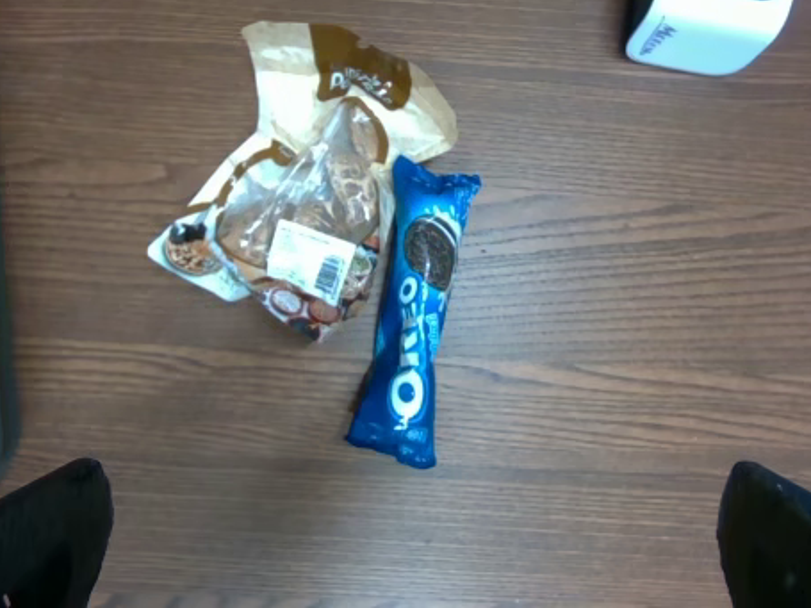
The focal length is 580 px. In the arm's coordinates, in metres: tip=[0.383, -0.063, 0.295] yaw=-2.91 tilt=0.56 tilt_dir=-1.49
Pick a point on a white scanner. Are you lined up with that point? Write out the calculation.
White scanner: pixel (712, 9)
Going straight down, the gripper lands at: (364, 379)
Gap right in the image: about 0.217 m
Gap up in the image: about 0.240 m
Image right, in the arm's axes = (cos(yaw), sin(yaw)) = (cos(-2.91), sin(-2.91)) = (-0.973, -0.230)
Image up, in the arm's axes = (-sin(yaw), cos(yaw)) = (0.230, -0.973)
Move = gap right * image right + gap up * image up = 0.217 * (-0.973, -0.230) + 0.240 * (0.230, -0.973) = (-0.156, -0.283) m
New position = tip + move = (0.383, -0.063) + (-0.156, -0.283) = (0.227, -0.346) m
Length of the move = sqrt((-0.156)^2 + (-0.283)^2) = 0.323 m
Lined up (within 0.02 m)? 0.323 >= 0.02, so no
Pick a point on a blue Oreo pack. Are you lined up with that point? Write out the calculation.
Blue Oreo pack: pixel (394, 419)
Going straight down, the gripper lands at: (364, 379)
Gap right in the image: about 0.018 m
Gap up in the image: about -0.023 m
Image right, in the arm's axes = (cos(yaw), sin(yaw)) = (cos(-2.91), sin(-2.91)) = (-0.973, -0.230)
Image up, in the arm's axes = (-sin(yaw), cos(yaw)) = (0.230, -0.973)
Move = gap right * image right + gap up * image up = 0.018 * (-0.973, -0.230) + (-0.023) * (0.230, -0.973) = (-0.023, 0.018) m
New position = tip + move = (0.383, -0.063) + (-0.023, 0.018) = (0.360, -0.045) m
Length of the move = sqrt((-0.023)^2 + 0.018^2) = 0.029 m
Lined up (within 0.02 m)? 0.029 >= 0.02, so no
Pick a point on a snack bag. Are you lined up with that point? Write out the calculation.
Snack bag: pixel (280, 232)
Going straight down, the gripper lands at: (364, 379)
Gap right in the image: about -0.053 m
Gap up in the image: about 0.090 m
Image right, in the arm's axes = (cos(yaw), sin(yaw)) = (cos(-2.91), sin(-2.91)) = (-0.973, -0.230)
Image up, in the arm's axes = (-sin(yaw), cos(yaw)) = (0.230, -0.973)
Move = gap right * image right + gap up * image up = -0.053 * (-0.973, -0.230) + 0.090 * (0.230, -0.973) = (0.072, -0.075) m
New position = tip + move = (0.383, -0.063) + (0.072, -0.075) = (0.455, -0.138) m
Length of the move = sqrt(0.072^2 + (-0.075)^2) = 0.104 m
Lined up (within 0.02 m)? 0.104 >= 0.02, so no
